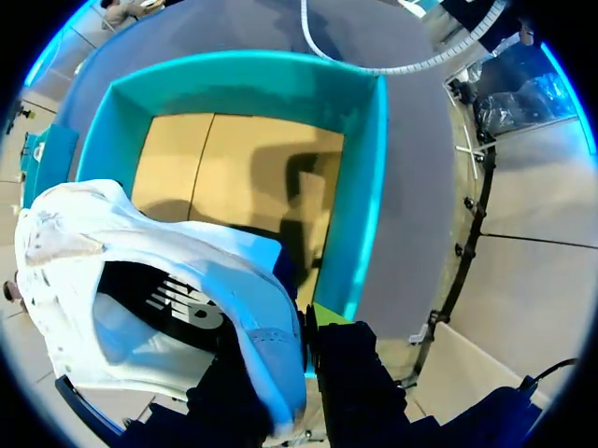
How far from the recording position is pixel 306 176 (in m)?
0.277

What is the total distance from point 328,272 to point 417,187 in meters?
0.212

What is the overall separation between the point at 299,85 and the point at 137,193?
1.050ft

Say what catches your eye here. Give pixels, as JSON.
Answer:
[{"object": "lifted shoe", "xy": [140, 280]}]

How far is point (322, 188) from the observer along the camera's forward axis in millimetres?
278

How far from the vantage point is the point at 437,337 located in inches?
37.45

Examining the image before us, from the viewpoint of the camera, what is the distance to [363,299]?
0.291 m

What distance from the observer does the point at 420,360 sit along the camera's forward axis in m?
1.122

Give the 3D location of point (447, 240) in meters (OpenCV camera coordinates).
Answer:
(0.280, 0.022, 0.292)

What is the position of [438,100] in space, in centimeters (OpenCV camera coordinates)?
(31.0, -28.2, 27.9)

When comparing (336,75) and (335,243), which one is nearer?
(336,75)

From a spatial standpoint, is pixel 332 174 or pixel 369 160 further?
pixel 332 174

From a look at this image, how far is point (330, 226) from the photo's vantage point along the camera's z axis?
276 mm

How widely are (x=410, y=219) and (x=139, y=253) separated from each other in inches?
13.41

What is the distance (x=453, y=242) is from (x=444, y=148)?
3.976 feet

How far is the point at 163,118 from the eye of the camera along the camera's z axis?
264mm

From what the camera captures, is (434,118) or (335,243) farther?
(434,118)

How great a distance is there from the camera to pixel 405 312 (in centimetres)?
29.5
